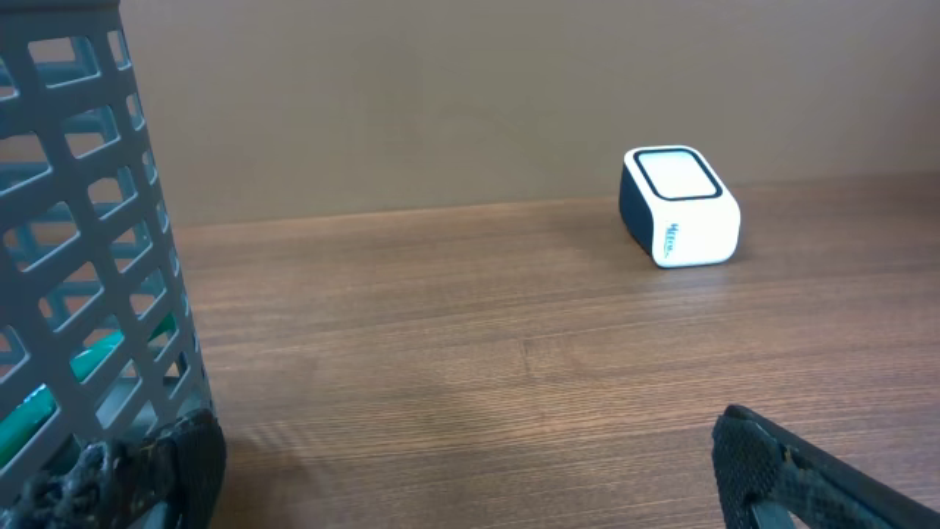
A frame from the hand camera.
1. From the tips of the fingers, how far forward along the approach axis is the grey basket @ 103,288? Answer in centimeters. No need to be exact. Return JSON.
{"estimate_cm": 9}
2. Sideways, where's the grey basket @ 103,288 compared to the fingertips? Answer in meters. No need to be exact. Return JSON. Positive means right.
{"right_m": -0.15}
